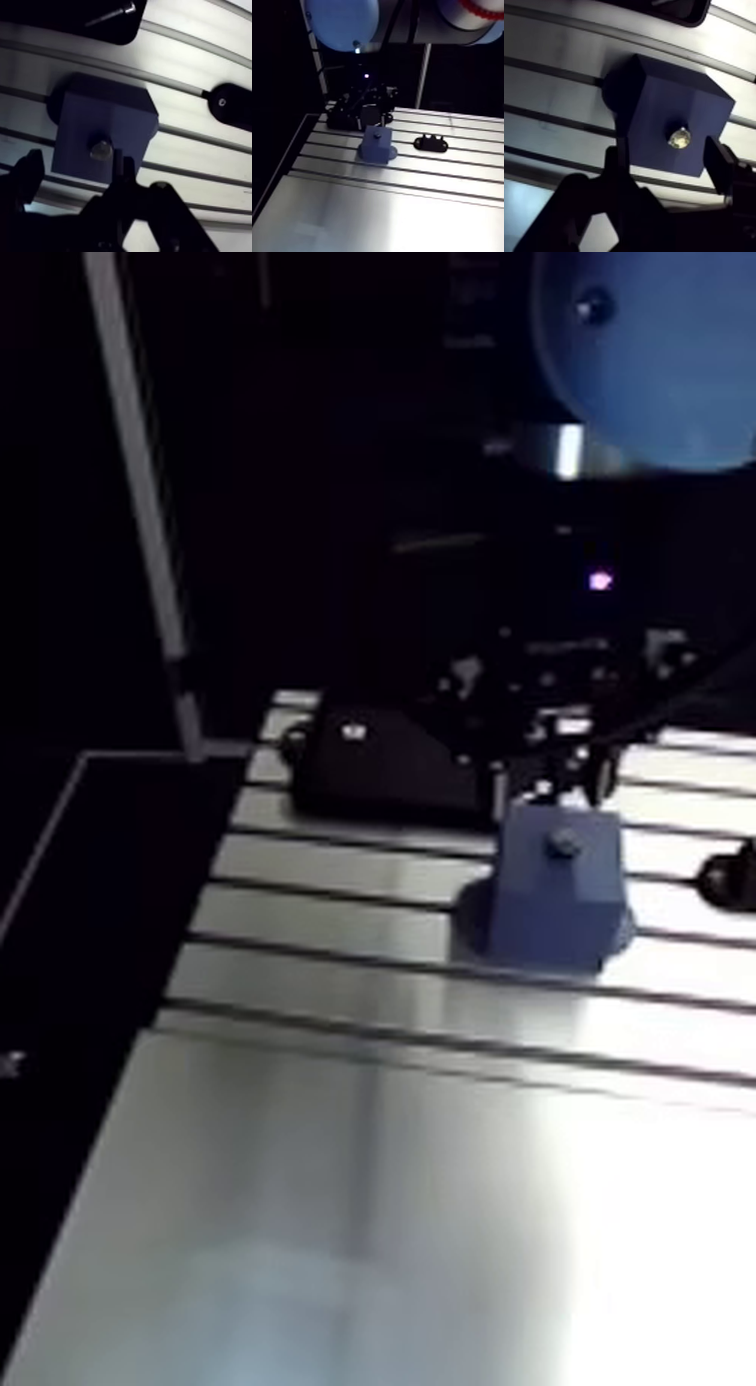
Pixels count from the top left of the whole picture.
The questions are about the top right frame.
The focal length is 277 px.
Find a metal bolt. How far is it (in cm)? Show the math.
Pixel: (679, 136)
Opposite edges: (672, 147), (688, 131)
Size in the image = √((688 − 672)² + (147 − 131)²) = 23 px
Physical size ≈ 1.6 cm
Depth = focal length × physical size ÷ size in the image = 277 × 1.6 ÷ 23 = 19.3 cm
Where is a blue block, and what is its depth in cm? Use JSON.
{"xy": [647, 104], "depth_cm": 19.7}
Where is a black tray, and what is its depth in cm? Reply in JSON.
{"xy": [697, 11], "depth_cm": 22.1}
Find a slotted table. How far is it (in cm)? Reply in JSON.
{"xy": [517, 75], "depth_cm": 25.5}
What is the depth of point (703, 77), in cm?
24.2
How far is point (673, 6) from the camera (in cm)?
22.2
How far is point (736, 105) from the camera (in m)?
0.280
